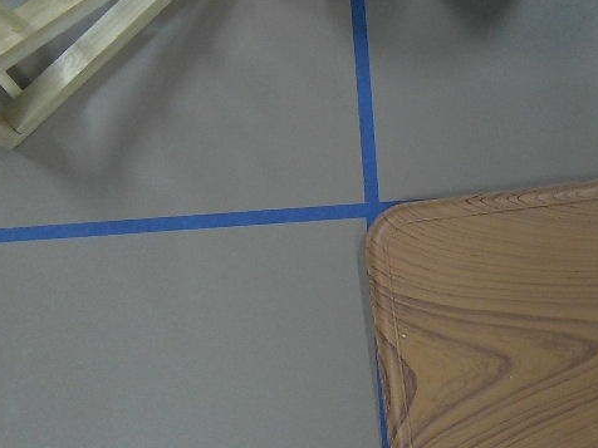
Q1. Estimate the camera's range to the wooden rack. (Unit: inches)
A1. It's roughly 14 inches from the lens.

